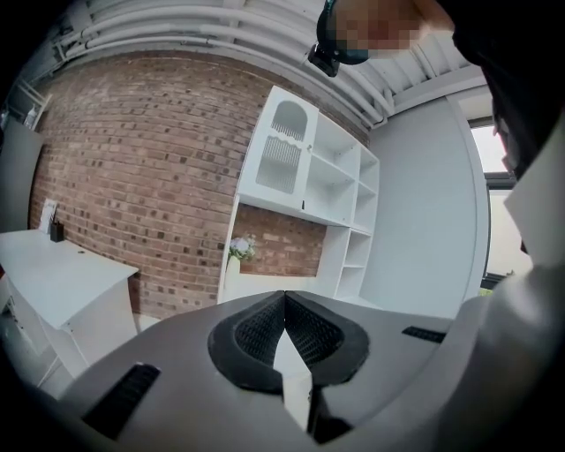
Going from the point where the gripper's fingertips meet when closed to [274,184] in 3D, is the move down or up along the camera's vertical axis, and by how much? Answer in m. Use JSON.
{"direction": "up", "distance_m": 0.229}

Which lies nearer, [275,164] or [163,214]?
[275,164]

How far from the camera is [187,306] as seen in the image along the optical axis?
68.3 centimetres

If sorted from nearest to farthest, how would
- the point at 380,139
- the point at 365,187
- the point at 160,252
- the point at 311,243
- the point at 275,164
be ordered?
1. the point at 275,164
2. the point at 160,252
3. the point at 365,187
4. the point at 311,243
5. the point at 380,139

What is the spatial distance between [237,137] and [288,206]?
61.6cm

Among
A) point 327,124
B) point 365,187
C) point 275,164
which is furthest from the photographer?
point 365,187

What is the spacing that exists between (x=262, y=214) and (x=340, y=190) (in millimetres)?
583

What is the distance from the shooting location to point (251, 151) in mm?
509

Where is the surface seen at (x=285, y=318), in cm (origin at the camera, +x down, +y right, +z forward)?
(8.2, 0.2, 10.2)

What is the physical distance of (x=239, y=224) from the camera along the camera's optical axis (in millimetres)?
806

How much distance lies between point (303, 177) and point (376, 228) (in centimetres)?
104.5

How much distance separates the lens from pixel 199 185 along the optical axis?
69.4 cm

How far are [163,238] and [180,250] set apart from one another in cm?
12.2

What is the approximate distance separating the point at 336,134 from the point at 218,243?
106.8 centimetres

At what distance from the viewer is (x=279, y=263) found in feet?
3.08

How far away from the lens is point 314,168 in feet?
2.56

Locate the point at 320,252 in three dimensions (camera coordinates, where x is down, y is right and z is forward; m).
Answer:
(0.241, 0.320, 1.092)

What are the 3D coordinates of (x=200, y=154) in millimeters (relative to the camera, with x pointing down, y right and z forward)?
(-430, -500, 679)

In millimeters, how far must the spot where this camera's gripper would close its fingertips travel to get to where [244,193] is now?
463

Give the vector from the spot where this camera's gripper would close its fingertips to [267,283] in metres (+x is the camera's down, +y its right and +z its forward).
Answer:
(0.329, -0.111, 0.702)

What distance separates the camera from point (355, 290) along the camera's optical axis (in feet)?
3.00

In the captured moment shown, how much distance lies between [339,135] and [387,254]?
3.572ft

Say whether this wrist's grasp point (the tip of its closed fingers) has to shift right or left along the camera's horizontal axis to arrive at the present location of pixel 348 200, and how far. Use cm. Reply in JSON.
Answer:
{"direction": "right", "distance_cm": 42.9}

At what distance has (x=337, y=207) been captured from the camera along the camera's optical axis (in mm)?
912

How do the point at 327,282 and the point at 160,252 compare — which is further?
the point at 327,282

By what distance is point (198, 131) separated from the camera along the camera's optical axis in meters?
0.65
